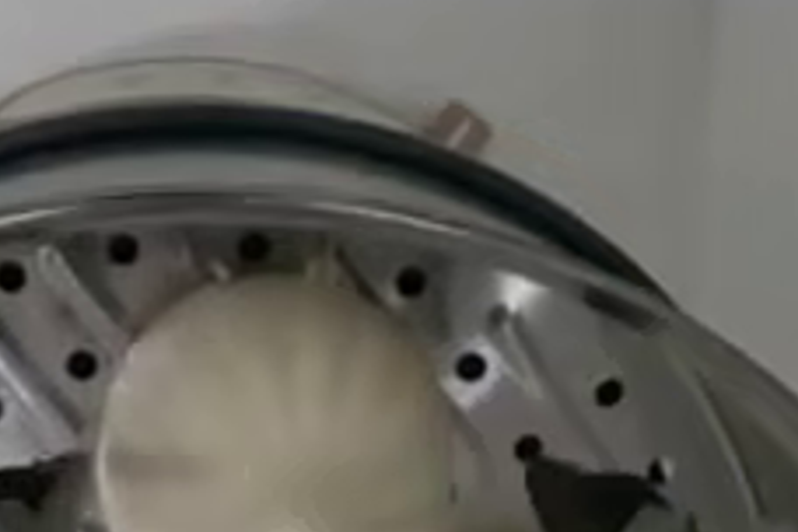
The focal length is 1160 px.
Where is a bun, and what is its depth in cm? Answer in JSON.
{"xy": [278, 435], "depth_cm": 21.9}
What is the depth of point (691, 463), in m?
0.271
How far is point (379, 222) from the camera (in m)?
0.175
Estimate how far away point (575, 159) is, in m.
0.407
